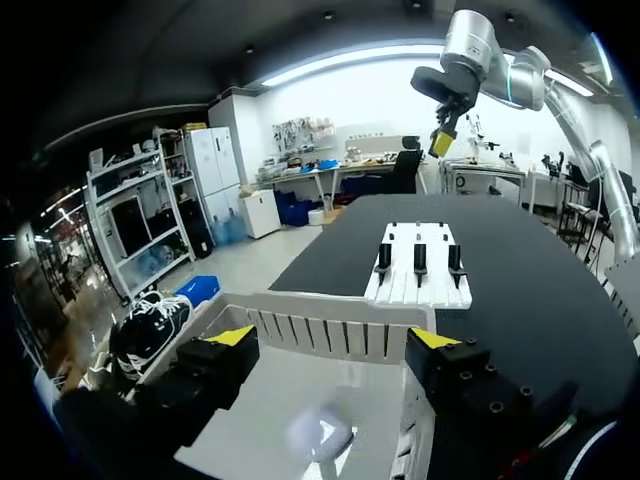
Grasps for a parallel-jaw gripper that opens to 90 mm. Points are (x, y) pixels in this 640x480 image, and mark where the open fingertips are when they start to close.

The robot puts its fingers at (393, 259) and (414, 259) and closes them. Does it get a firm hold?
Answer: No

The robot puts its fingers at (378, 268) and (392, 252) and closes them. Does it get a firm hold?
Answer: No

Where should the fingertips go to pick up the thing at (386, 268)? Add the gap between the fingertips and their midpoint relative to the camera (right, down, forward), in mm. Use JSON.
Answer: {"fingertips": [[370, 267], [396, 268]], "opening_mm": 44, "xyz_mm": [81, 27, 342]}

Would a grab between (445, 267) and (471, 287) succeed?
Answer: No

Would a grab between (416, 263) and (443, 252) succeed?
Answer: No

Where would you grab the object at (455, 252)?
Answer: [[442, 270], [467, 270]]

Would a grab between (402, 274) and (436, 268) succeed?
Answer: Yes

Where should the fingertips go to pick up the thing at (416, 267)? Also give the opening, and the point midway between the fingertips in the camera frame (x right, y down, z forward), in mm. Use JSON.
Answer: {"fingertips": [[406, 268], [432, 267]], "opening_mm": 42, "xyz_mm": [132, 25, 308]}

